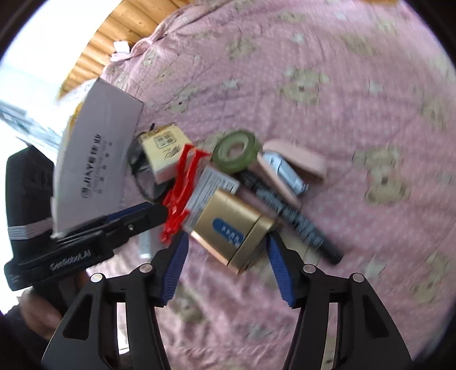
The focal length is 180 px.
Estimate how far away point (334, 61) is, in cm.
14.3
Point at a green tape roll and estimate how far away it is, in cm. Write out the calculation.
Position in the image: (242, 140)
Opposite edges: (218, 169), (254, 134)
Span in the image = sqrt((254 - 218)^2 + (169 - 134)^2) = 50 px
Physical span ≈ 4.9 cm
Depth = focal length * physical span / span in the image = 180 * 4.9 / 50 = 17.6 cm
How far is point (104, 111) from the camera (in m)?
0.23
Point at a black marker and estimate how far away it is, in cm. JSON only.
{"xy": [301, 225], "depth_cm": 13.3}
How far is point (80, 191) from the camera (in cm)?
20.3
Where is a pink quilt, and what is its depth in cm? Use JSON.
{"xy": [356, 81], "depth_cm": 12.8}
